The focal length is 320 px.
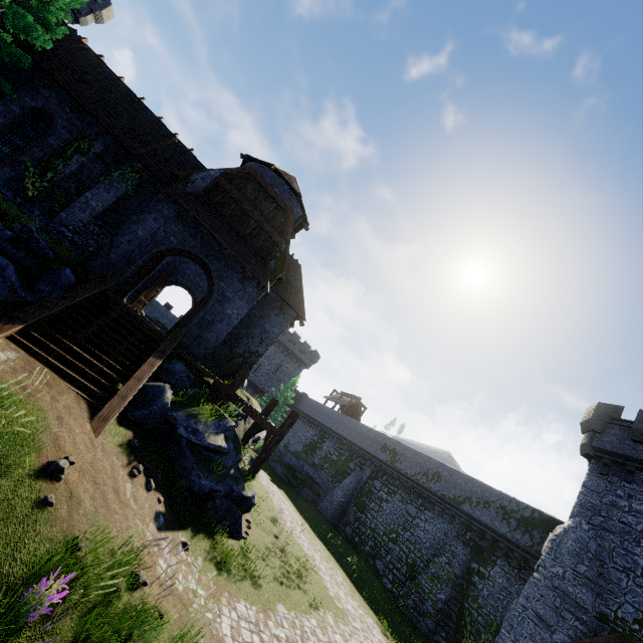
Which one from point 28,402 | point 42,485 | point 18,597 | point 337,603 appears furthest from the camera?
point 337,603

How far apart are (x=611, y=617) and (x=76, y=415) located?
2219 cm

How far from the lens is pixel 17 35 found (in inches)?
523

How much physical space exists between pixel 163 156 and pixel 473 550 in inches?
1254

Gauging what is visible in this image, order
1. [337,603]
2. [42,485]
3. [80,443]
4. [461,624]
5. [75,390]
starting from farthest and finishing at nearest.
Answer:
[461,624] > [337,603] > [75,390] > [80,443] > [42,485]

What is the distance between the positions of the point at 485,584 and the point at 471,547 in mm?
2224

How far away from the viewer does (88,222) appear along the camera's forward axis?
51.5 ft

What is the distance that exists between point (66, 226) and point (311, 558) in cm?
2049

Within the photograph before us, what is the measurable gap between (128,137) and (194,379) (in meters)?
13.0

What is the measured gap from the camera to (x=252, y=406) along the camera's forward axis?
1656 centimetres

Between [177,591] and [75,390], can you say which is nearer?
[177,591]

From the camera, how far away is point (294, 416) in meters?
14.2

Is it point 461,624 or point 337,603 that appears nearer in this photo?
point 337,603

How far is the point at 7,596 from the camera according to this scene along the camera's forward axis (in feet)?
13.3

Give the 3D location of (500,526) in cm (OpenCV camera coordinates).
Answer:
(1211, 1387, 2170)

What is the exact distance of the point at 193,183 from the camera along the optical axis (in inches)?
594

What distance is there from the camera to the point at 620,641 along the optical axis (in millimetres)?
13250

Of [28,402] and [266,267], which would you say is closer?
[28,402]

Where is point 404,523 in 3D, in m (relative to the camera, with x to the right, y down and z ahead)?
(7.04, 17.19, 27.30)

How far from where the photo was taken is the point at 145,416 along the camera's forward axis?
936 cm

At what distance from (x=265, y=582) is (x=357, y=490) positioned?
25082mm

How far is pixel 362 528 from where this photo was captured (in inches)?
1177

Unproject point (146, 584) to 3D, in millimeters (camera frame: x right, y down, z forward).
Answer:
(-3444, 5162, 6316)
